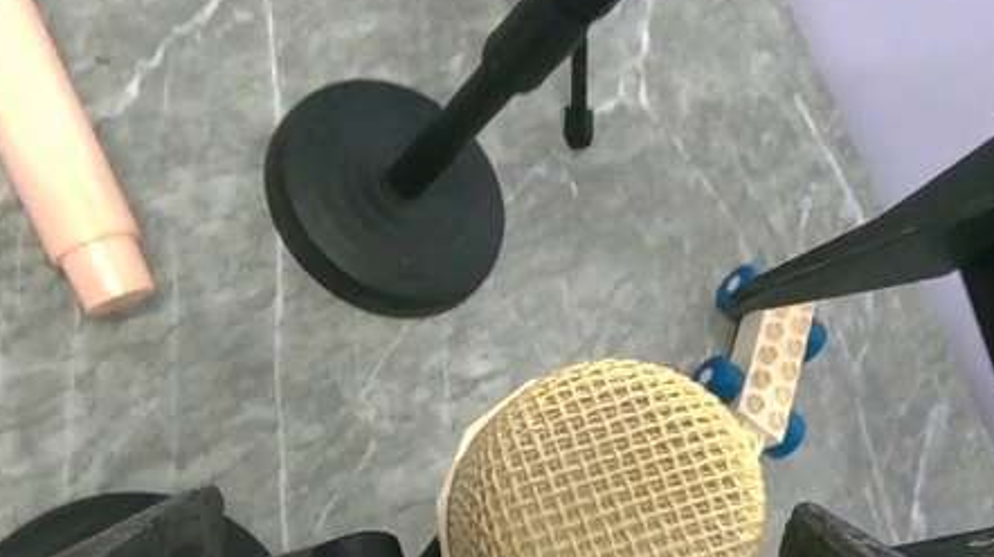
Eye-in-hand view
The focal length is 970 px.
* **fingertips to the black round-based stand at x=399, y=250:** 279 mm.
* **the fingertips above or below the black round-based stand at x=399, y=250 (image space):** Below.
